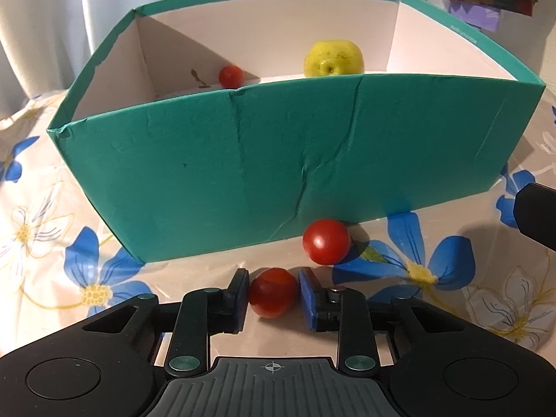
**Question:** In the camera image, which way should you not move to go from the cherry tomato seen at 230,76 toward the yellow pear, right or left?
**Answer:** left

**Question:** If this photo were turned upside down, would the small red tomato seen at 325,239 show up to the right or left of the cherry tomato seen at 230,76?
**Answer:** left

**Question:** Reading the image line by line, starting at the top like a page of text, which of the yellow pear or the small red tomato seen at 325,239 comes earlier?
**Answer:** the yellow pear

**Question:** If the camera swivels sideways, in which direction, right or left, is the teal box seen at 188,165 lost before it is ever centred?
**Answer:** right

